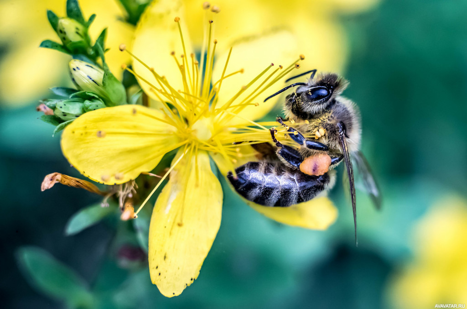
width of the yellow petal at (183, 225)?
0.2 inches.
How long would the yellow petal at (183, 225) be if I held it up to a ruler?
0.5 inches.
